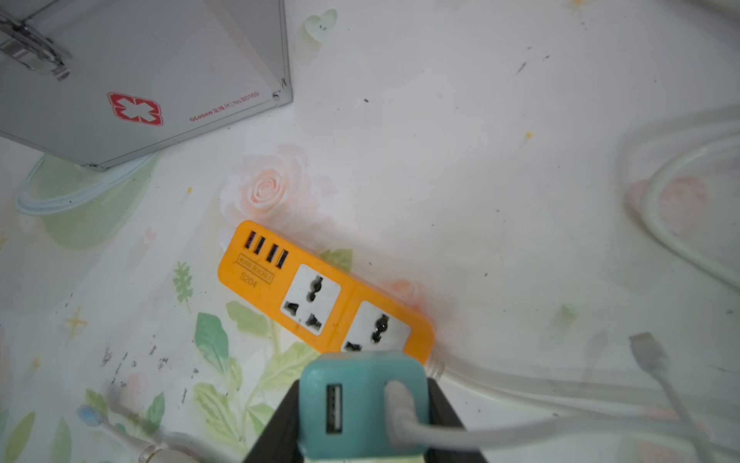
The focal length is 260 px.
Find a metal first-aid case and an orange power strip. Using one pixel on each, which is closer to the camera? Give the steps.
Metal first-aid case: at (124, 76), depth: about 19.8 cm
Orange power strip: at (337, 312), depth: about 16.7 cm
Comparison: 16.7 < 19.8
Closer: orange power strip
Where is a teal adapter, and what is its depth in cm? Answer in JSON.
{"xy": [343, 381], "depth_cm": 8.6}
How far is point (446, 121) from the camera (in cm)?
20.4
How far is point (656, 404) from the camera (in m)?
0.14
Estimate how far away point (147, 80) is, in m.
0.20
